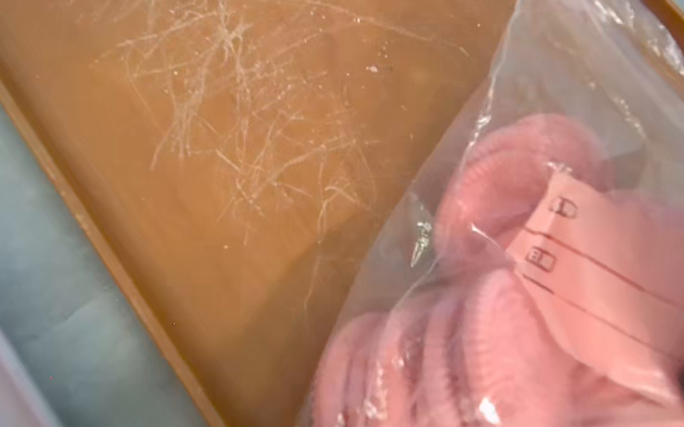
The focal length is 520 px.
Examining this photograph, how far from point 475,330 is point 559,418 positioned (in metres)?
0.024

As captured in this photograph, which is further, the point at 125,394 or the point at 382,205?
the point at 382,205

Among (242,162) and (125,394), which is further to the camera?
(242,162)

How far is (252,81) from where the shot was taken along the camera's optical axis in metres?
0.163

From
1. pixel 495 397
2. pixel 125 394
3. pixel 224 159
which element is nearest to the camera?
pixel 495 397

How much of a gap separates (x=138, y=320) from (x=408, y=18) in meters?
0.127

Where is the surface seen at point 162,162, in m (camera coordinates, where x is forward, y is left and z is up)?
(0.148, 0.049, 0.014)

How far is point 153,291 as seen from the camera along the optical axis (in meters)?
0.136

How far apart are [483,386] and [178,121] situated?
10.7cm

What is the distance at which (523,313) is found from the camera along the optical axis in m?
0.112

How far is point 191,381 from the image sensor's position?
12.5 cm

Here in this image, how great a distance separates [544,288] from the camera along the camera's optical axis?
0.116m

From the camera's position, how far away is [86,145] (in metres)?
0.146

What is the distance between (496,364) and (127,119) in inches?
4.55

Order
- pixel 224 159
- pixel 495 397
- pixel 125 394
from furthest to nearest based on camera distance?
pixel 224 159 → pixel 125 394 → pixel 495 397

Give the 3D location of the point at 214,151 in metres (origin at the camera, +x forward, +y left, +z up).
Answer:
(0.153, 0.036, 0.017)

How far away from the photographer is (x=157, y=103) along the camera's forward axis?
0.155 meters

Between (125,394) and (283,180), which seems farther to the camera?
(283,180)

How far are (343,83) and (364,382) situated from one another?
9.3cm

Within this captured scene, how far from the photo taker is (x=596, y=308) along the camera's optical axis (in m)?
0.114

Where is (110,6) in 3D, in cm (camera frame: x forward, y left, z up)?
(16.3, 7.0, 6.0)

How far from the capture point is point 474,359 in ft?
0.343

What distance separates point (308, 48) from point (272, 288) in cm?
7.6
